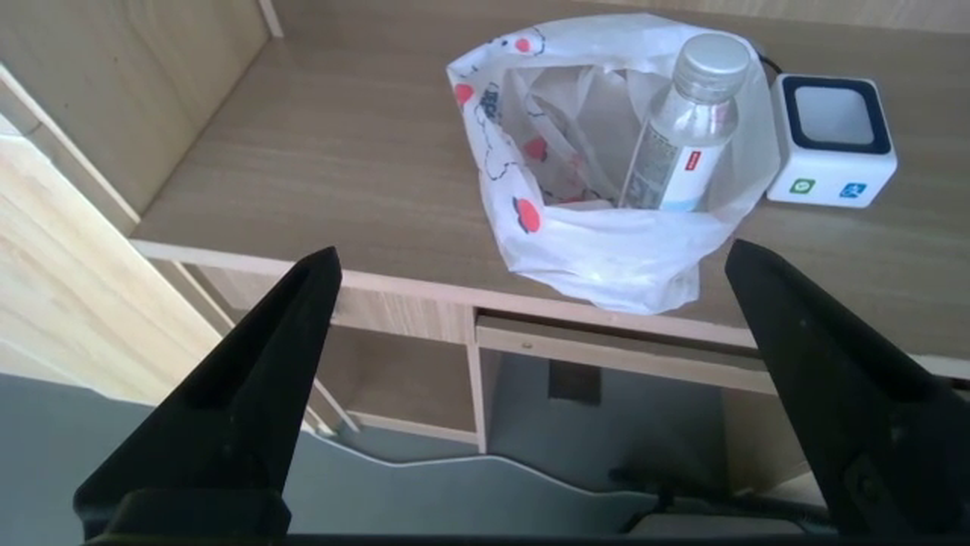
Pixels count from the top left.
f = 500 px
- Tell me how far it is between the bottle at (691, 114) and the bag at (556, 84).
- 27 cm
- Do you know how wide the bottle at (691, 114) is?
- 5 cm
